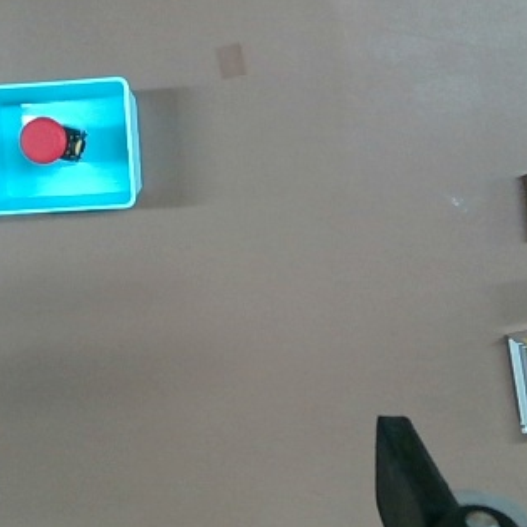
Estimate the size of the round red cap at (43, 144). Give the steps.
True span ≈ 3.7 cm
Edge pixels: (43, 117), (43, 163)
Span in pixels = 163 − 117 = 46 px
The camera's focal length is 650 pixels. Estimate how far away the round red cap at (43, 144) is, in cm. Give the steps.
Depth = focal length × true span ÷ span in pixels = 650 × 3.7 ÷ 46 = 52.3 cm
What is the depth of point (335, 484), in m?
0.615
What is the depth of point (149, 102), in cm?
60.3
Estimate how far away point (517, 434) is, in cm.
60.6
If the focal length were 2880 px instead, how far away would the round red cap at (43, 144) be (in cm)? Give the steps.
Depth = focal length × true span ÷ span in pixels = 2880 × 3.7 ÷ 46 = 231.7 cm
